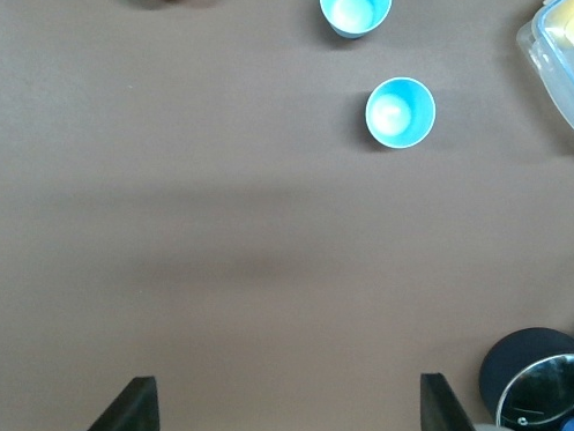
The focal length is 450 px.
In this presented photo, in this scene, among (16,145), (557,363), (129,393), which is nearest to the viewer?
(129,393)

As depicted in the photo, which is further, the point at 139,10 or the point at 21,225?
the point at 21,225

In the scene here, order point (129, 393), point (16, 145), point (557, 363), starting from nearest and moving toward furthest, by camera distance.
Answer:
point (129, 393)
point (557, 363)
point (16, 145)

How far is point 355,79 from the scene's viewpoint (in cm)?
56.1

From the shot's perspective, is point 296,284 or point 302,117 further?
point 296,284

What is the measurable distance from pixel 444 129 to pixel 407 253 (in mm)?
169

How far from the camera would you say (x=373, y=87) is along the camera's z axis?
0.560m

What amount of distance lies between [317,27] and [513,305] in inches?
17.84

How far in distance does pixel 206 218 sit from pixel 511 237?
0.410 metres

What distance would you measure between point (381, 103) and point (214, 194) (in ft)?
0.815

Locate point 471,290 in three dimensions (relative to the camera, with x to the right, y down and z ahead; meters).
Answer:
(0.253, 0.103, 0.595)

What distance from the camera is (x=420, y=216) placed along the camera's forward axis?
0.583m

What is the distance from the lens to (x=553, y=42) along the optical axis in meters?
0.486

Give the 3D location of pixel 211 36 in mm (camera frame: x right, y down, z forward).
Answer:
(-93, -224, 567)

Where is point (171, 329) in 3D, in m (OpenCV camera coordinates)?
(-0.163, 0.163, 0.647)

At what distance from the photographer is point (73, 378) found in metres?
0.676

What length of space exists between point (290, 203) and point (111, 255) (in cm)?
26.0

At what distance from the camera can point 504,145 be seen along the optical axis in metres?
0.556

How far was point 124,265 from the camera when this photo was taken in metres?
0.636

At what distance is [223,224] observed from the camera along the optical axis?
61.1cm

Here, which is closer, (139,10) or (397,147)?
(397,147)

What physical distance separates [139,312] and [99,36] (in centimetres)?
37.1

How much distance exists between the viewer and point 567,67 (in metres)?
0.481
